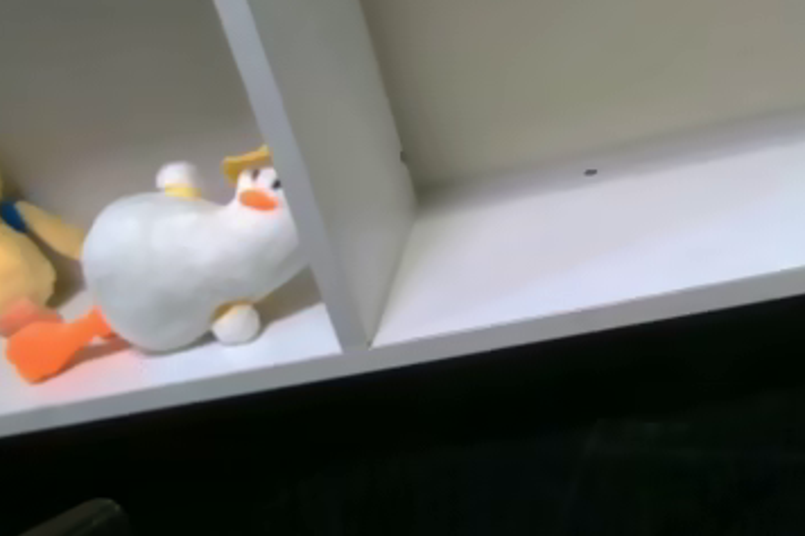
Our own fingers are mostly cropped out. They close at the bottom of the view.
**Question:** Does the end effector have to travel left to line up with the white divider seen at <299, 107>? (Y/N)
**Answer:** Y

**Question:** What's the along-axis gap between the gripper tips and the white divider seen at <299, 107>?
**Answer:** 0.213 m forward.

